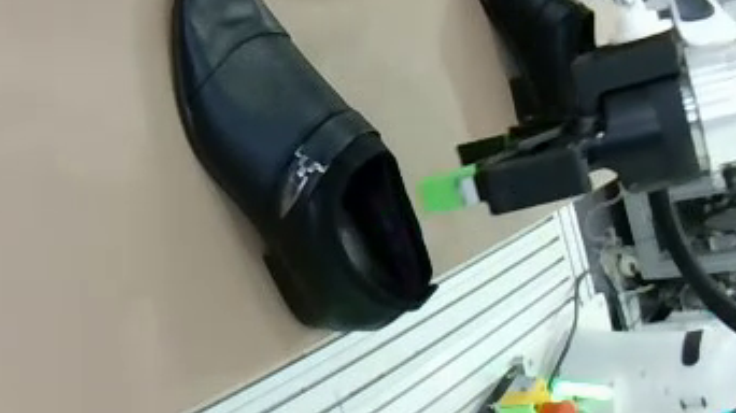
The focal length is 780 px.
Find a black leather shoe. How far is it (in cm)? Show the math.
Position in the image: (295, 158)
Endpoints: (223, 186), (349, 109)
Size in the image = √((349 - 223)² + (186 - 109)²) = 148 px
Real size ≈ 9.8 cm
Depth = focal length × real size / size in the image = 780 × 9.8 / 148 = 51.6 cm
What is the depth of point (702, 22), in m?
0.41
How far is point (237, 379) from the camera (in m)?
0.52
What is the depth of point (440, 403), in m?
0.85
